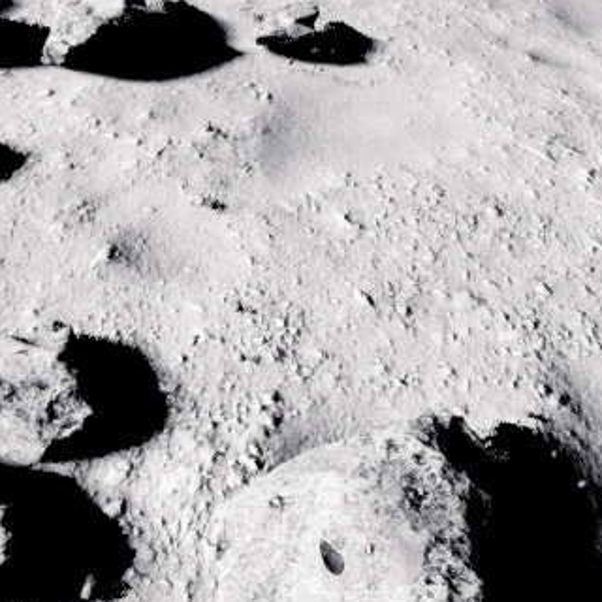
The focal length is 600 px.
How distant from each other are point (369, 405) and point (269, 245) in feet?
3.29

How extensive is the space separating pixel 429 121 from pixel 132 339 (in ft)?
8.54

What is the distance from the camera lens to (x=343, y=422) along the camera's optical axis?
7.53 feet

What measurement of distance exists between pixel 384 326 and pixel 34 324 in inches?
57.9

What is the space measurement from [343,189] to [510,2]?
428 centimetres

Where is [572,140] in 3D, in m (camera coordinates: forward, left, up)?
(4.03, -1.91, 1.14)

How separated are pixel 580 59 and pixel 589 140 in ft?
5.29

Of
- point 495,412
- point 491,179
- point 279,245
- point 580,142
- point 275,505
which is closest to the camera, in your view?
point 275,505

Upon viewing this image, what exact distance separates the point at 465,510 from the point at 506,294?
4.46ft

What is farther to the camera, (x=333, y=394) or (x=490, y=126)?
(x=490, y=126)

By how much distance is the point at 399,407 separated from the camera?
2.36 m

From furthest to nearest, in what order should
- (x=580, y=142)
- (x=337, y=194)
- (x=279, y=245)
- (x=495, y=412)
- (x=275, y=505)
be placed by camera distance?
(x=580, y=142) → (x=337, y=194) → (x=279, y=245) → (x=495, y=412) → (x=275, y=505)

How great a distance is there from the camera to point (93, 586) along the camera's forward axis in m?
1.88

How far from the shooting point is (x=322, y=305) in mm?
2707

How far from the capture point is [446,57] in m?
4.87

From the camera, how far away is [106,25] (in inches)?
155

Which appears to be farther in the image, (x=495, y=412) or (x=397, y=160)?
(x=397, y=160)

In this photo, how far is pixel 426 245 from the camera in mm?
3069

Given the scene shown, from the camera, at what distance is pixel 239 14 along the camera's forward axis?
201 inches

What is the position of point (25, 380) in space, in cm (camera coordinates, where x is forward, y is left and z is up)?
(217, 95, -26)

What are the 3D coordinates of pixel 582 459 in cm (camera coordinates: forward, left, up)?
(226, -105, -58)

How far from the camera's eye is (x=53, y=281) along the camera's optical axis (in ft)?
8.98

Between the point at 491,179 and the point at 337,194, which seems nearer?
the point at 337,194
